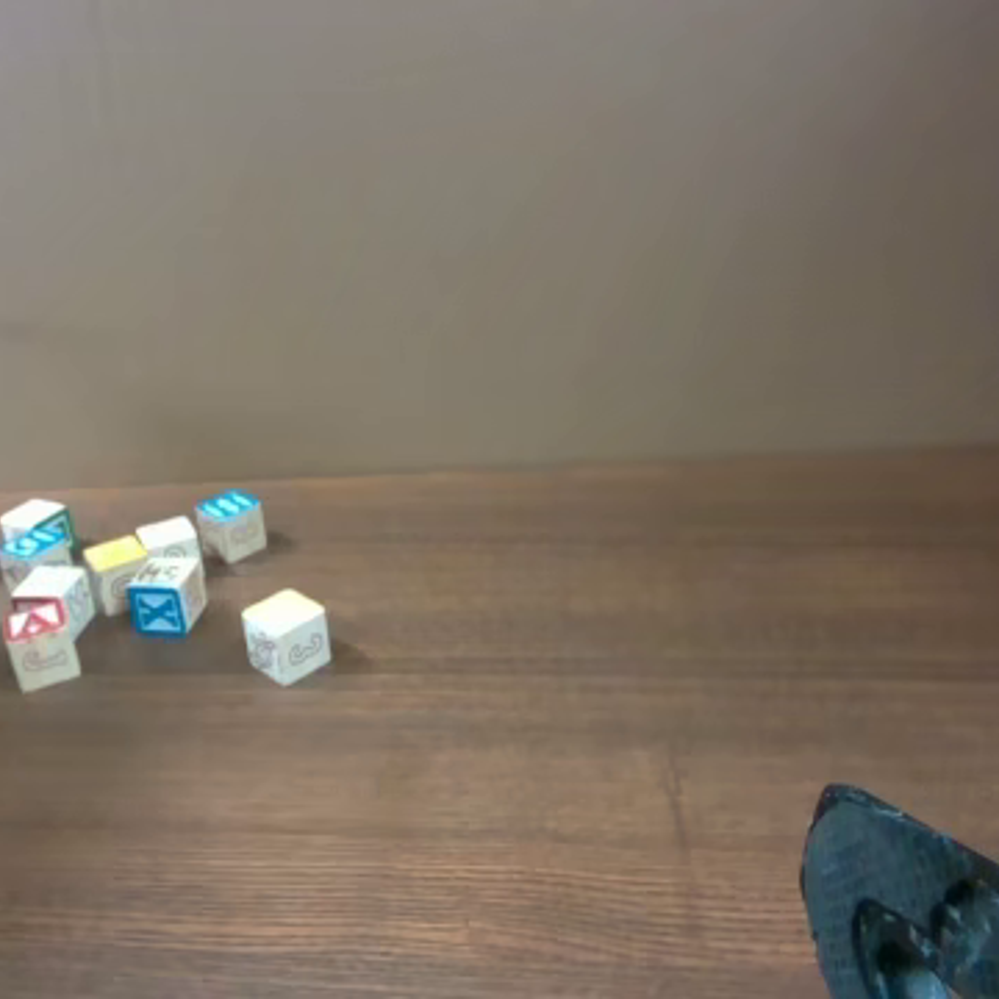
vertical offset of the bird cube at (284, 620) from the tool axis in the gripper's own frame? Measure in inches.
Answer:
down by 6.1 in
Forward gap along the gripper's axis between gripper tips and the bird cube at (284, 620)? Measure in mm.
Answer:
about 285 mm
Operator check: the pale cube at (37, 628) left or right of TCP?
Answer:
left
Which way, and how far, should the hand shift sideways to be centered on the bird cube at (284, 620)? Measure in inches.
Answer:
left by 1.7 in
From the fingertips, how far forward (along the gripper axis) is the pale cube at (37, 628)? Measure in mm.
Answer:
about 293 mm
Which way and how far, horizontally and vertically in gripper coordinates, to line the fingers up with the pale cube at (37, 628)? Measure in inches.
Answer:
left by 6.4 in, down by 6.5 in
